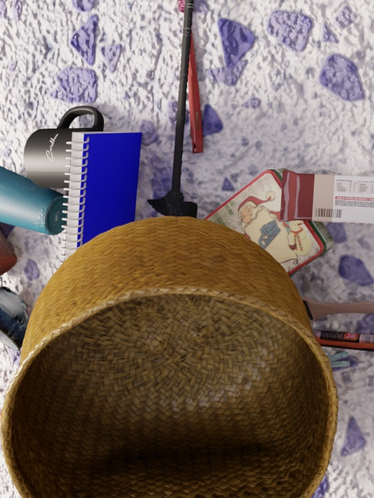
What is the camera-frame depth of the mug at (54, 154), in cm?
82.8
